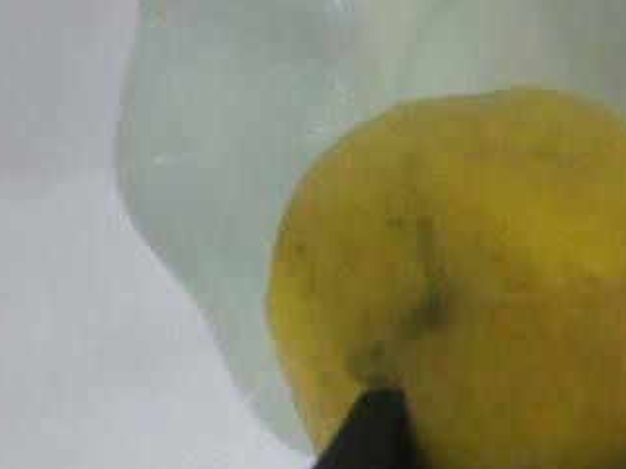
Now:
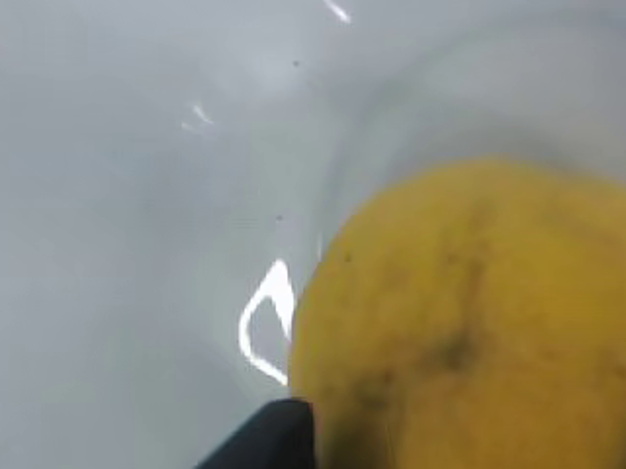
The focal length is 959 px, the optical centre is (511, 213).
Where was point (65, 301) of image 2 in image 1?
[258, 107]
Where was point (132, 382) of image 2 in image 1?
[291, 158]
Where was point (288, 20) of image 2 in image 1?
out of view
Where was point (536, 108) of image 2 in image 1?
[525, 10]
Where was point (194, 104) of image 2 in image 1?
[325, 3]
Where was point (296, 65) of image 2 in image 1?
out of view
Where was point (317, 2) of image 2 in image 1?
out of view
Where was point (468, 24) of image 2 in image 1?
out of view
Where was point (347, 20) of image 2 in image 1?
out of view
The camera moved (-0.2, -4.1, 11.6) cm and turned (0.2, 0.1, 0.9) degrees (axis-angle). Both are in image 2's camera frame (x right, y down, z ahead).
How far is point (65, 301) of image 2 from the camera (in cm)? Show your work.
In image 1: (258, 107)
Lens distortion: small
Corrected for the turn = (258, 107) rotated by (-0.2, -0.1, -0.9) degrees = (255, 114)
Shift in x = 255 - 65 = 190 px
Pixels from centre = 255 - 511 = -256 px
Depth = (focal length · move right - pixels from centre · move ahead) / shift = (959 · (-0.2) - (-256) · 11.6) / 190 = (-191.8 - (-2969.6)) / 190 = 2777.8 / 190 = 14.6 cm
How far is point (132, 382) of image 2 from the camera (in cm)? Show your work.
In image 1: (291, 158)
Lens distortion: small
Corrected for the turn = (291, 158) rotated by (-0.2, -0.1, -0.9) degrees = (288, 165)
Shift in y = 165 - 382 = -217 px
Pixels from centre = 165 - 213 = -48 px
Depth = (focal length · move down - pixels from centre · move ahead) / shift = (959 · (-4.1) - (-48) · 11.6) / (-217) = (-3931.9 - (-556.8)) / (-217) = -3375.1 / (-217) = 15.6 cm
